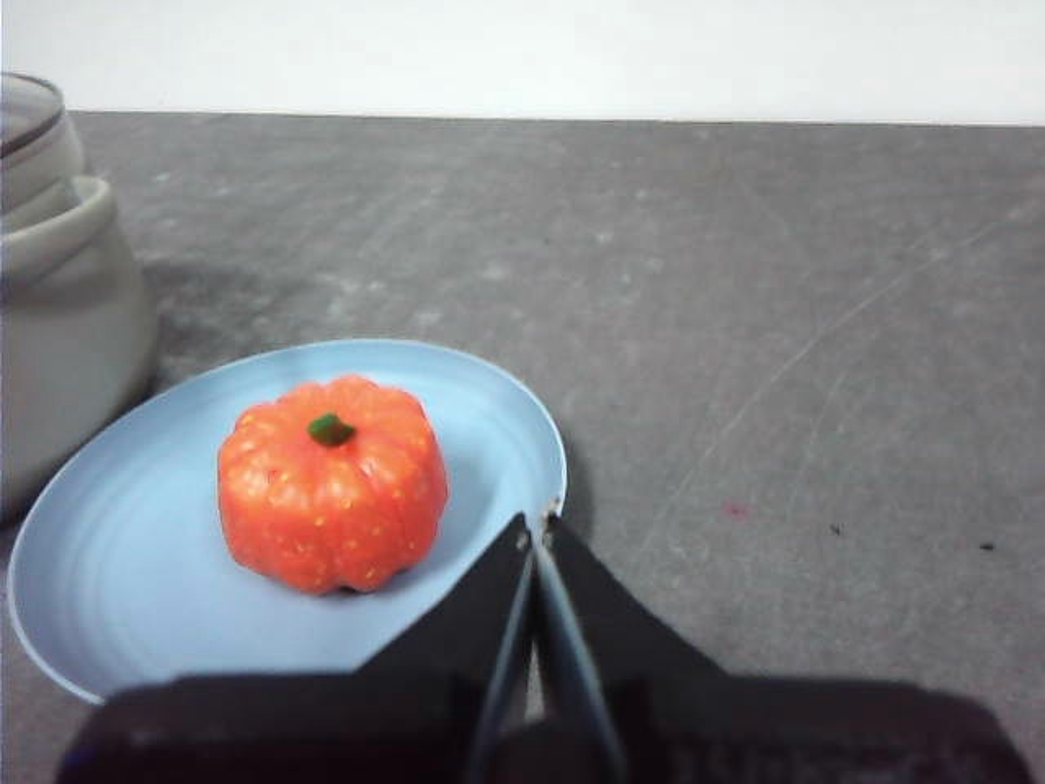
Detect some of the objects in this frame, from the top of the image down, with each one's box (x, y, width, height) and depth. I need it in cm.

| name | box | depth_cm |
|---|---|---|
| gray ceramic pot | [0, 75, 157, 448] | 29.0 |
| light blue plate | [8, 340, 559, 362] | 27.4 |
| orange pumpkin | [217, 376, 230, 217] | 23.7 |

